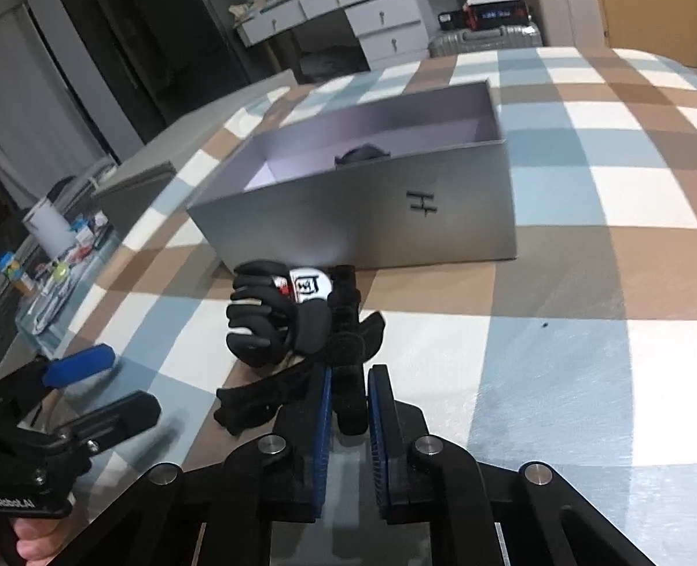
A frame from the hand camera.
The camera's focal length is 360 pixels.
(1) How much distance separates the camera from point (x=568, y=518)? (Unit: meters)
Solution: 0.049m.
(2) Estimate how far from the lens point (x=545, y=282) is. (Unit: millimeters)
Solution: 148mm.
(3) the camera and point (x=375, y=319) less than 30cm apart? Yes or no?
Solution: Yes.
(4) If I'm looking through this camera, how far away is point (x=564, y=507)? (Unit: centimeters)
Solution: 5.1cm.
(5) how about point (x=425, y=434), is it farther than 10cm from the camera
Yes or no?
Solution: No.
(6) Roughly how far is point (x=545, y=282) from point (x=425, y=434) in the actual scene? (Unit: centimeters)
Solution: 10.5cm.
